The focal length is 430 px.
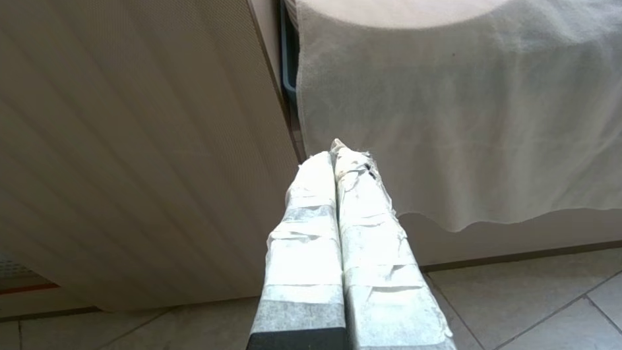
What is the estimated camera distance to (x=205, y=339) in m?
0.729

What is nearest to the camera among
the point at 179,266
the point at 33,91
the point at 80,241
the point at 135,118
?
the point at 33,91

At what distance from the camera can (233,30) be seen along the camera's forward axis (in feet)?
0.979

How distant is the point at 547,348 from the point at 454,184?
0.358 metres

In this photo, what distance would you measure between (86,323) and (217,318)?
268 millimetres

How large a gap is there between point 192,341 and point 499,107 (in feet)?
2.038

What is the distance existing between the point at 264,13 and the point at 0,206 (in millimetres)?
361

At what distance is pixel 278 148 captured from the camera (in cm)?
40.6

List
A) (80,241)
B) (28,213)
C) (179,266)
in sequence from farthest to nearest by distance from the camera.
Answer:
1. (179,266)
2. (80,241)
3. (28,213)

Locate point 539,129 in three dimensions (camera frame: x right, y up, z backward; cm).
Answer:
(22.5, 4.5, -42.0)

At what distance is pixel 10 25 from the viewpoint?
27.2 centimetres

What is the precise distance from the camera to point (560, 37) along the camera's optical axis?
0.359 meters

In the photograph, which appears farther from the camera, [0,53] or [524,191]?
[524,191]

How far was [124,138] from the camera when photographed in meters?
0.376

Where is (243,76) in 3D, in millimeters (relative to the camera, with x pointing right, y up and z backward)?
(-53, 78, -333)

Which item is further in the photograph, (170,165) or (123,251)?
(123,251)

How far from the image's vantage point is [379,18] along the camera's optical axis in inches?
13.78

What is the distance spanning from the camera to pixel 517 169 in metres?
0.456

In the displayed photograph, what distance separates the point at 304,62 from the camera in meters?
0.367

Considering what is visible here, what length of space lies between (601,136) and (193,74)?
16.14 inches

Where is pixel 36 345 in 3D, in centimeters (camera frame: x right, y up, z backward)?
(-52.5, -32.6, -78.0)

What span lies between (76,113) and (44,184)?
0.121m

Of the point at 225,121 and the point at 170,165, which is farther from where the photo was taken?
the point at 170,165
